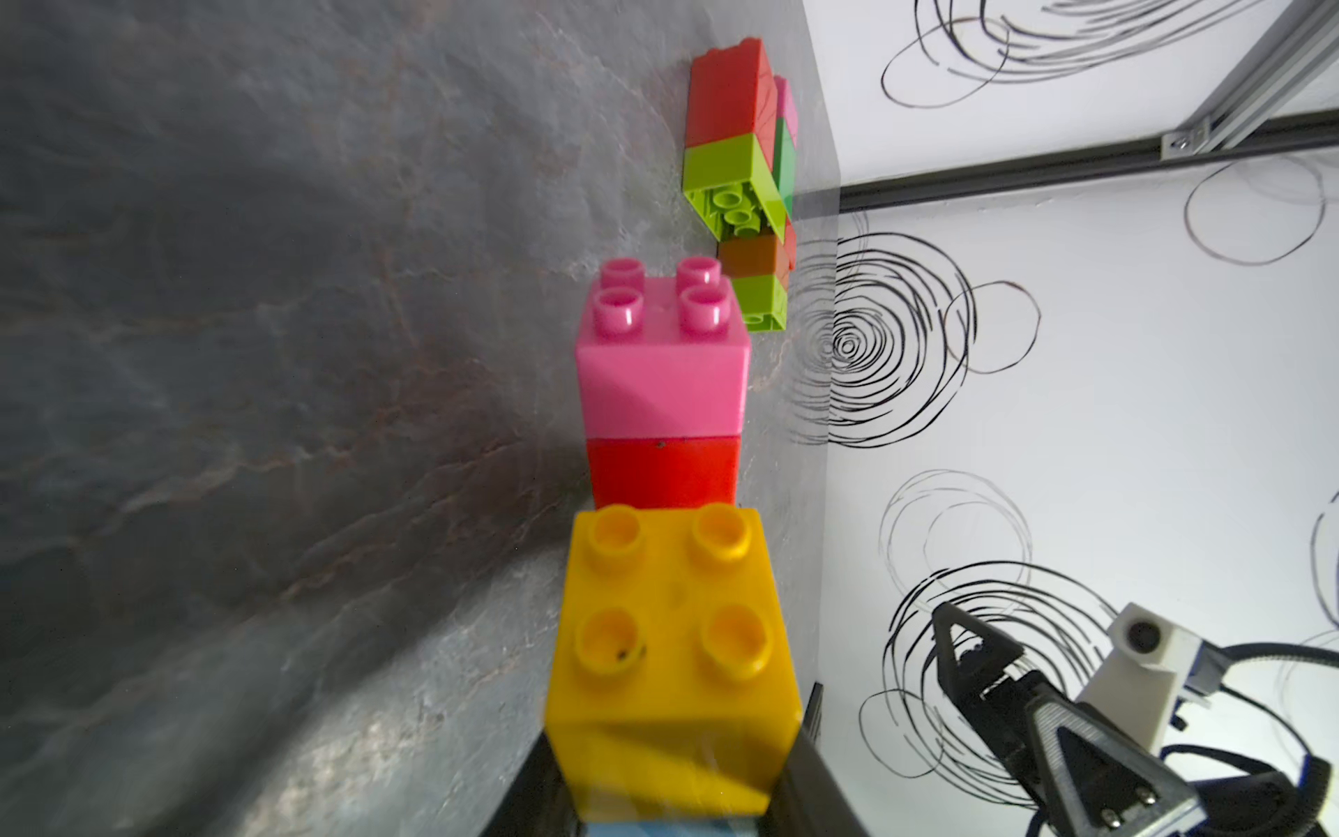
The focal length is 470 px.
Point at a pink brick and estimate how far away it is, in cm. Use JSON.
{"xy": [662, 370], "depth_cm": 9.0}
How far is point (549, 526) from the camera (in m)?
0.135
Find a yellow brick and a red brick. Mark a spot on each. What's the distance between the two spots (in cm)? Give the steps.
Yellow brick: pixel (671, 652), depth ≈ 6.7 cm
Red brick: pixel (662, 471), depth ≈ 10.2 cm
Gap across the image ≈ 2.1 cm
Depth gap = 10.2 − 6.7 = 3.5 cm
Straight-line distance = √(gap across the image² + depth gap²) = √(2.1² + 3.5²) = 4.1 cm
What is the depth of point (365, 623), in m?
0.088
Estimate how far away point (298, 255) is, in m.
0.074
